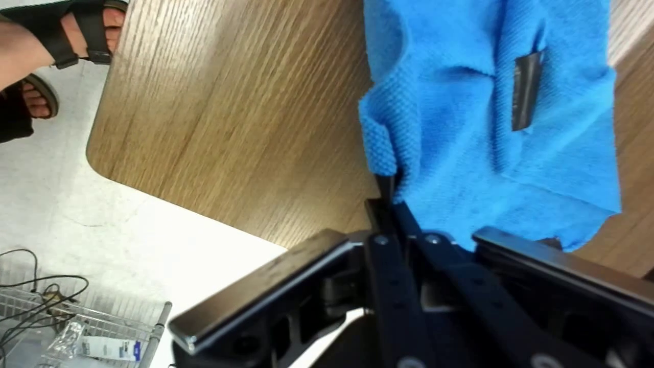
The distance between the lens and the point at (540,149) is 24.4 centimetres.
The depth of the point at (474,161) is 23.7 centimetres.
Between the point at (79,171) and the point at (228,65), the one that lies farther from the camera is the point at (79,171).
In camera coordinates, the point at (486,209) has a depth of 25.9 centimetres.
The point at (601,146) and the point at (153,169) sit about 30.4 centimetres from each other.
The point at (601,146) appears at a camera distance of 24.9 centimetres.
